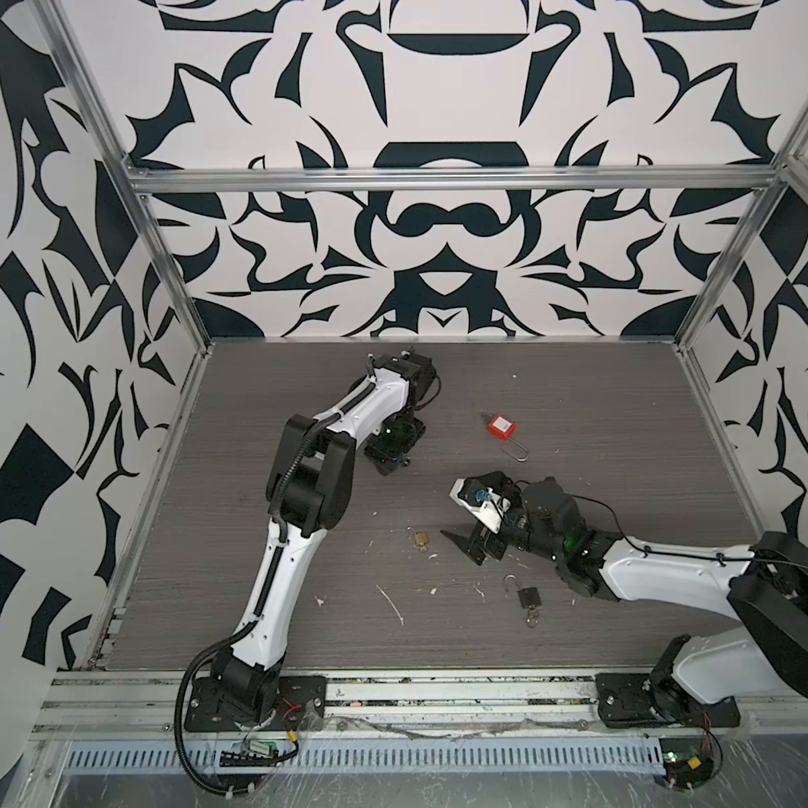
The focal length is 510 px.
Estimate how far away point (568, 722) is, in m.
0.743
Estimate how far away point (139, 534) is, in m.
0.987
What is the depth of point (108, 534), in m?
0.912
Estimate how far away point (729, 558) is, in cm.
51.1
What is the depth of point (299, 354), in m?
1.241
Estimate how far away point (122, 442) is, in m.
0.970
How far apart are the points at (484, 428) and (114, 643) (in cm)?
75.2
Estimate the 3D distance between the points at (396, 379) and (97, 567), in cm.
62.7
